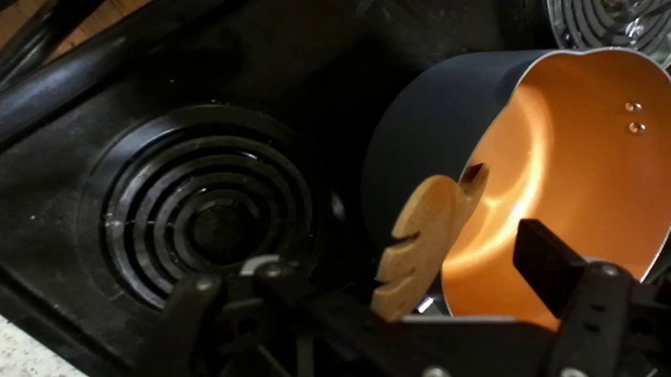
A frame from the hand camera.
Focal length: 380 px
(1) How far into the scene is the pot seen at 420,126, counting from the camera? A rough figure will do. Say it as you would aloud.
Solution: Two hundred fifty-six millimetres
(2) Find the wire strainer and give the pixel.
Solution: Not in frame
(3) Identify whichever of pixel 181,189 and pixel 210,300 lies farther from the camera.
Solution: Pixel 181,189
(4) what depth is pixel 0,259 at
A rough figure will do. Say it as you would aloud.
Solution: Two hundred forty-six millimetres
